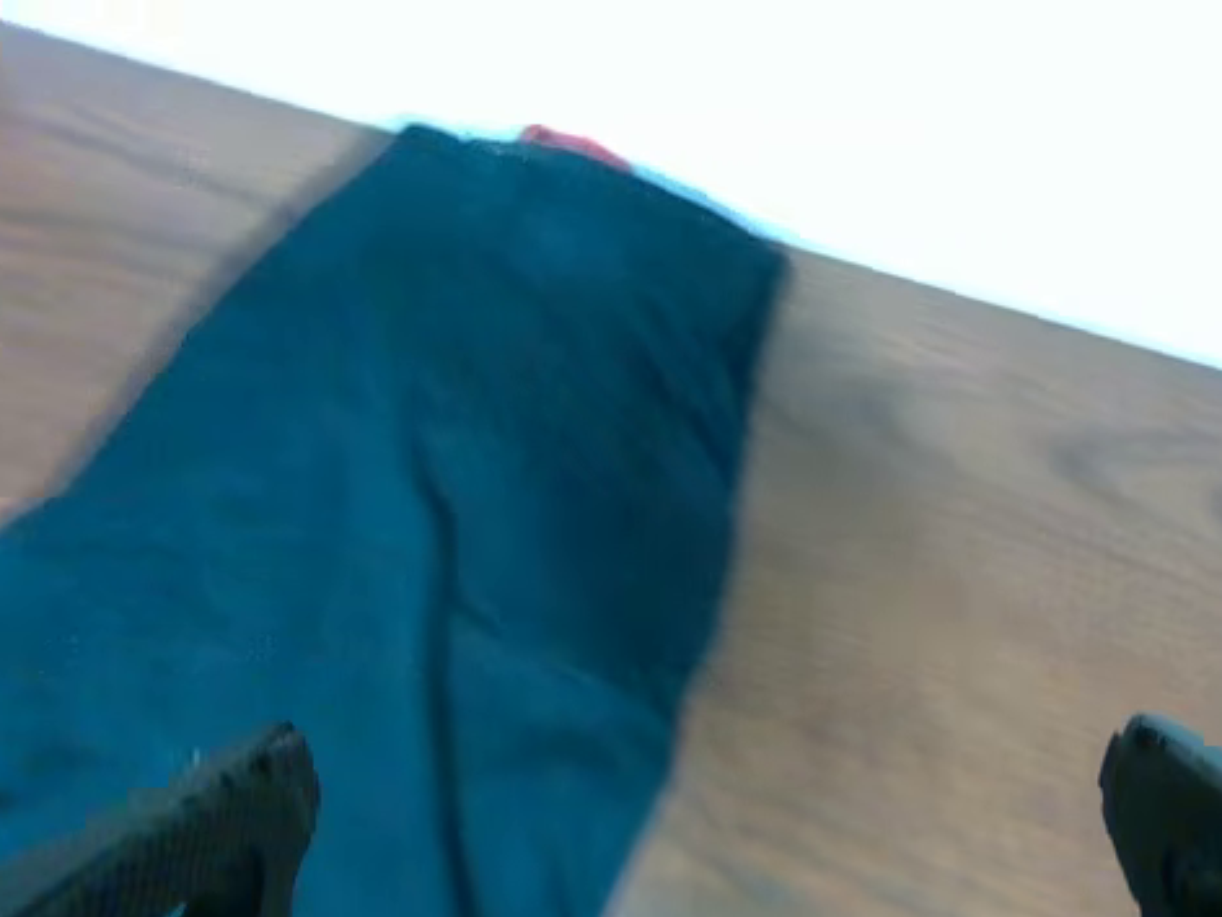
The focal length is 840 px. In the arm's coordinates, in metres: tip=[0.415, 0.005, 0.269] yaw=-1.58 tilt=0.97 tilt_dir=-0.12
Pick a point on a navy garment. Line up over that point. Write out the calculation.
Navy garment: pixel (381, 540)
Where the gripper would land: (604, 879)
Error right in the image: about -0.093 m
Error up in the image: about 0.113 m
Image right, in the arm's axes = (cos(yaw), sin(yaw)) = (cos(-1.58), sin(-1.58)) = (-0.009, -1.000)
Image up, in the arm's axes = (-sin(yaw), cos(yaw)) = (1.000, -0.009)
Move = error right * image right + error up * image up = -0.093 * (-0.009, -1.000) + 0.113 * (1.000, -0.009) = (0.114, 0.092) m
Target = tip + move = (0.415, 0.005) + (0.114, 0.092) = (0.529, 0.097) m
Length of the move = sqrt(0.114^2 + 0.092^2) = 0.146 m
Lined up before the move (within 0.02 m)? 0.146 >= 0.02, so no
